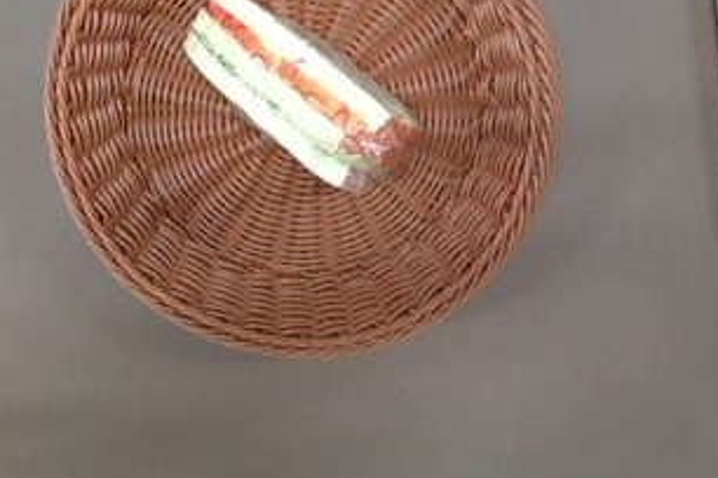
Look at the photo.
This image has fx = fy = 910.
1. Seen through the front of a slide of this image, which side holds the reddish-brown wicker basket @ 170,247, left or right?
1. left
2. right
1. left
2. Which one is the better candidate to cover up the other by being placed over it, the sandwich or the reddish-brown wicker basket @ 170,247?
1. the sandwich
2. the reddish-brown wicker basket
2. the reddish-brown wicker basket
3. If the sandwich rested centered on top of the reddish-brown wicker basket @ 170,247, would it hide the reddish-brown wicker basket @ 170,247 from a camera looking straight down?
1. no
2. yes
1. no
